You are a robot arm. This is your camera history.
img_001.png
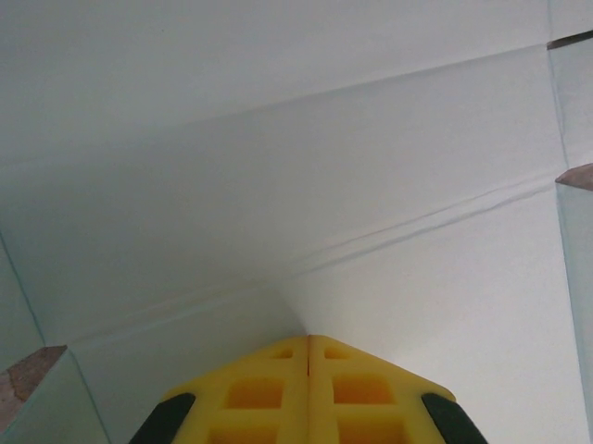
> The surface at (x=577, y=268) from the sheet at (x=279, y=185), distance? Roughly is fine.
~0.10m
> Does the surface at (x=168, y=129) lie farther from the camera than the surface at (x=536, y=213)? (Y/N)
N
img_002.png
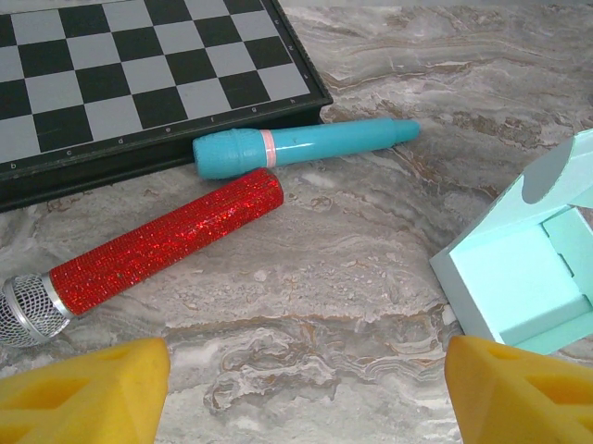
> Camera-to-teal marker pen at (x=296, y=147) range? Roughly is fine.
~0.34m
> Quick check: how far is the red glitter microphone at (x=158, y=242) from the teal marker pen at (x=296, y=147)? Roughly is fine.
~0.15m
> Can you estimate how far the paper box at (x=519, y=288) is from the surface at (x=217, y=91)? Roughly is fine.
~0.35m
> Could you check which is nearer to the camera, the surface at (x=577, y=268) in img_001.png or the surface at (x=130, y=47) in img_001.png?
The surface at (x=130, y=47) in img_001.png
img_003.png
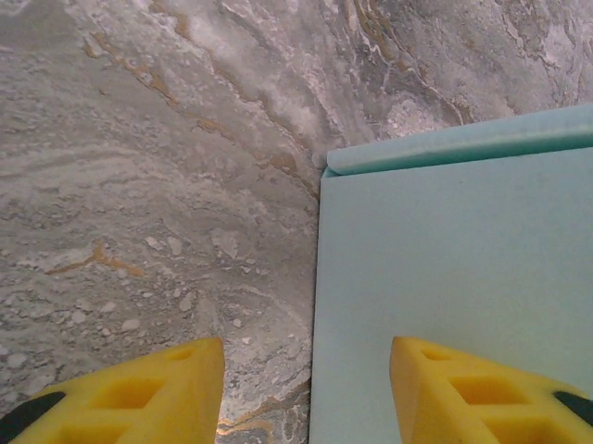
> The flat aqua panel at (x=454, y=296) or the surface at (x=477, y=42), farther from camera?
The surface at (x=477, y=42)
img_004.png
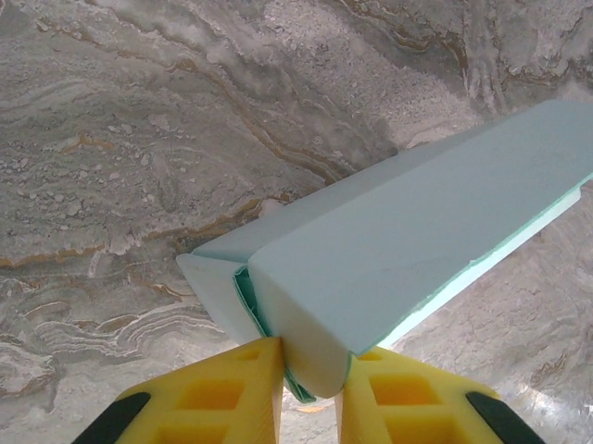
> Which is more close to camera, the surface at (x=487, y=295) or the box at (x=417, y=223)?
The box at (x=417, y=223)
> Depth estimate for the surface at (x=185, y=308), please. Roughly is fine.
~0.18m
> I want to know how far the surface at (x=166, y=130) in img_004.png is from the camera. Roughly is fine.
~0.18m
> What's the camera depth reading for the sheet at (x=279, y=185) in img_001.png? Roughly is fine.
~0.09m
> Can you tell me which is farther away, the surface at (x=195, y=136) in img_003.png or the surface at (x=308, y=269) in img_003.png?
The surface at (x=308, y=269) in img_003.png
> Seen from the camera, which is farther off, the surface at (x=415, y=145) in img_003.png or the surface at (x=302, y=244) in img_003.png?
The surface at (x=302, y=244) in img_003.png
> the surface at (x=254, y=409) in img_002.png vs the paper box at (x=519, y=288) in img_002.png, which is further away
The paper box at (x=519, y=288) in img_002.png
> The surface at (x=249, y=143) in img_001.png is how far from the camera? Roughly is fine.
~0.08m
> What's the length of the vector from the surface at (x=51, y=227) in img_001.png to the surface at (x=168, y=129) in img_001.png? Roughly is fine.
~0.03m
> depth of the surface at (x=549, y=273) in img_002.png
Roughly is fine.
~0.37m
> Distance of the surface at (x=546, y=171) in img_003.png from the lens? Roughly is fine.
~0.08m
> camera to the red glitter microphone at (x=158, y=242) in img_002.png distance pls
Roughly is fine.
~0.28m
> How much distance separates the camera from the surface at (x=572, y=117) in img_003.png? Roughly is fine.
~0.08m
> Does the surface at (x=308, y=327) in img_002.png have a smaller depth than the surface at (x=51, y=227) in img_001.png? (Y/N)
N
